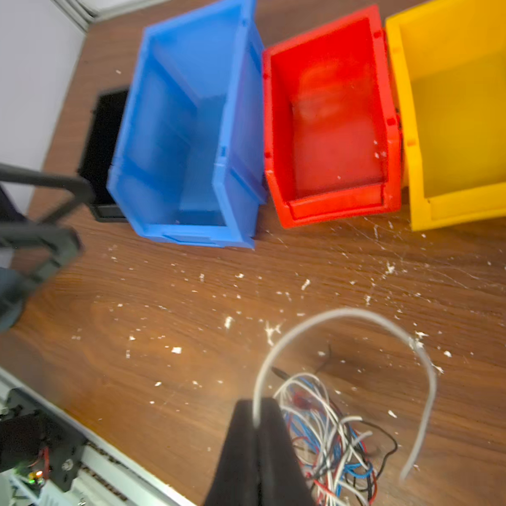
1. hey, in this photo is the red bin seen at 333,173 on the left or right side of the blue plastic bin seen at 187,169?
Right
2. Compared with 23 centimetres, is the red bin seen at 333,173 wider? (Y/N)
N
